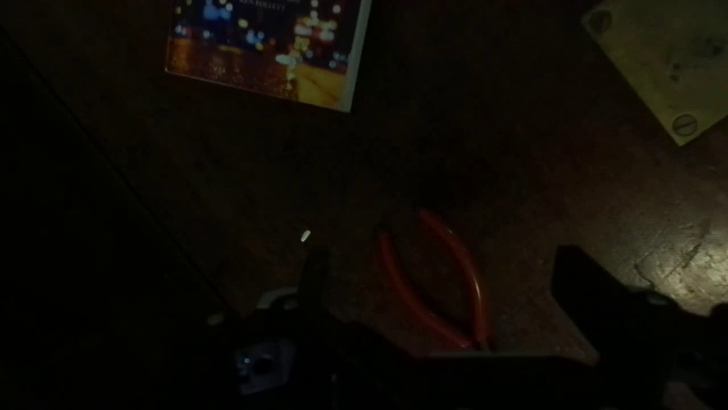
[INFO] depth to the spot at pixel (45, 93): 11.2 inches
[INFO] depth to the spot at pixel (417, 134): 9.0 inches
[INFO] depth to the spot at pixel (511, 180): 8.8 inches
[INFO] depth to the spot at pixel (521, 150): 8.6 inches
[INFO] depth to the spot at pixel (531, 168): 8.6 inches
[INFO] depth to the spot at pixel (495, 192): 8.9 inches
